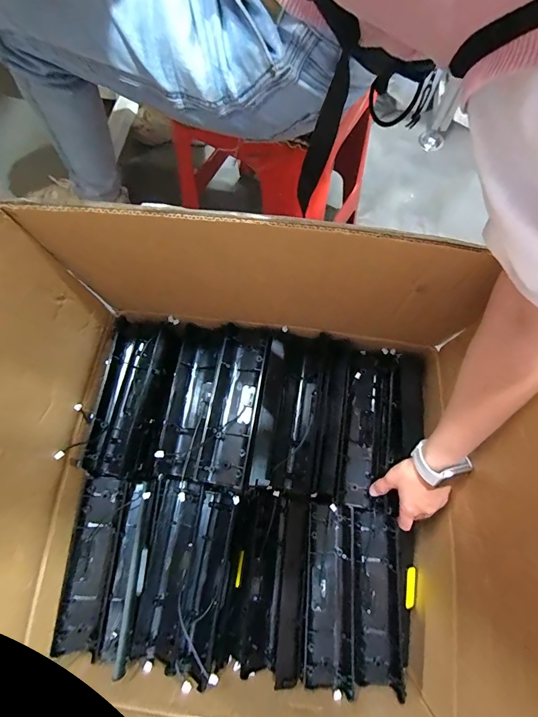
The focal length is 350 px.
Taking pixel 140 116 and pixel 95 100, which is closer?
pixel 95 100

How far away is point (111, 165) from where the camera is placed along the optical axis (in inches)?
28.13

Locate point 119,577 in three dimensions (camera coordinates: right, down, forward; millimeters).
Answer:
(-231, 339, 540)

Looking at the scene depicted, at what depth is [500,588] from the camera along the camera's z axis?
369 mm

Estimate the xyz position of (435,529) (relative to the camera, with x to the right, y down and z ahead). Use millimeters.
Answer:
(248, 256, 521)

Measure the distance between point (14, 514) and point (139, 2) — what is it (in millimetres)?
577

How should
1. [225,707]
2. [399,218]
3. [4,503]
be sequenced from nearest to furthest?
[4,503] → [225,707] → [399,218]

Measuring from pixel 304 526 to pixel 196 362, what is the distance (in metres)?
0.326

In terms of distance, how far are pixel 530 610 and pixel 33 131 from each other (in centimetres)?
149.7

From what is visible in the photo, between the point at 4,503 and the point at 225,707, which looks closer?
the point at 4,503

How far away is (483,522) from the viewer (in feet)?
1.356

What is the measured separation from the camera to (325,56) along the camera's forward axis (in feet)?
1.040

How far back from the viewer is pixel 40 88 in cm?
50.7

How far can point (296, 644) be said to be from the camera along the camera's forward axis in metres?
0.516

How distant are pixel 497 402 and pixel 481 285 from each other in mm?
117

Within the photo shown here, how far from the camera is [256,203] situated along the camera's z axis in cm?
104.6

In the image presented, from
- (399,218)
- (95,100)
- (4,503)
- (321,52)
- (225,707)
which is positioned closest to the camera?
(321,52)

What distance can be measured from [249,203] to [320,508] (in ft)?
2.817

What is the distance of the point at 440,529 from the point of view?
0.509m

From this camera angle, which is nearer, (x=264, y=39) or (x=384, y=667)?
(x=264, y=39)

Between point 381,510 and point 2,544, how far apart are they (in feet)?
1.640

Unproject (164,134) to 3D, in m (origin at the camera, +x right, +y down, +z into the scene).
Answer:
(-0.313, -0.668, 1.043)

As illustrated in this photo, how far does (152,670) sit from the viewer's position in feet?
1.656
